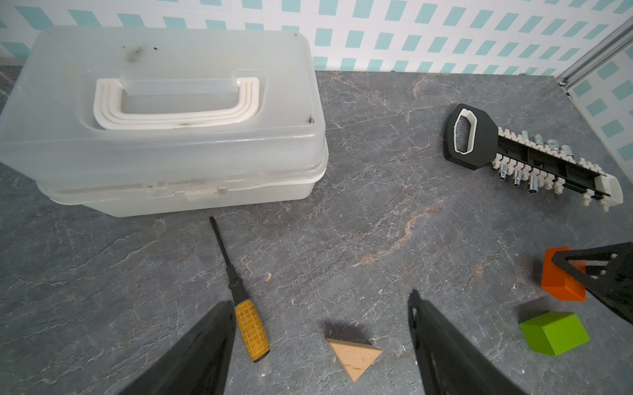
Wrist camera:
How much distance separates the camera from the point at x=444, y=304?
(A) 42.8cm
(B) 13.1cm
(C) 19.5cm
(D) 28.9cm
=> (D)
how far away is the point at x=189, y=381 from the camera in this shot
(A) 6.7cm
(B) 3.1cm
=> (A)
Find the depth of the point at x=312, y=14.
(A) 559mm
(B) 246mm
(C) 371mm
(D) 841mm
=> (C)
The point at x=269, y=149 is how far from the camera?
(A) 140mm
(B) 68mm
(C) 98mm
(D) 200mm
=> (D)
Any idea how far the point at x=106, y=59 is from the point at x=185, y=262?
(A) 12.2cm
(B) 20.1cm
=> (B)
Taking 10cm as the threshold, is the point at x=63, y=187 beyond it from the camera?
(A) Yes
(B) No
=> (A)
